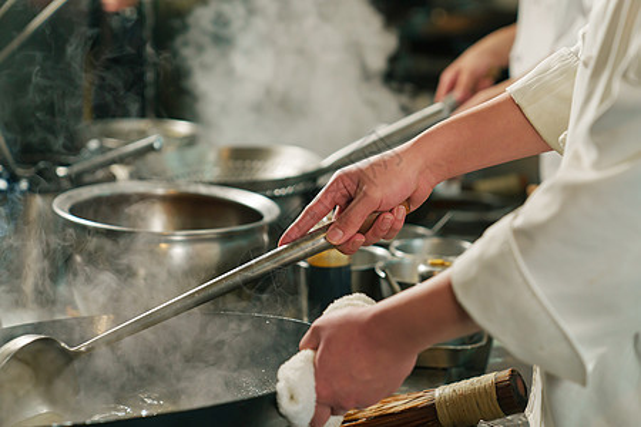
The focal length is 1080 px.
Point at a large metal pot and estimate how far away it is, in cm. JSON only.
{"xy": [155, 241], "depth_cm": 123.8}
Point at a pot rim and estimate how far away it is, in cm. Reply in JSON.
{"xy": [163, 190], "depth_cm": 143.2}
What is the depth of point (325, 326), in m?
1.00
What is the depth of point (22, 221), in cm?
140.0
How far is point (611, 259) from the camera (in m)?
0.95
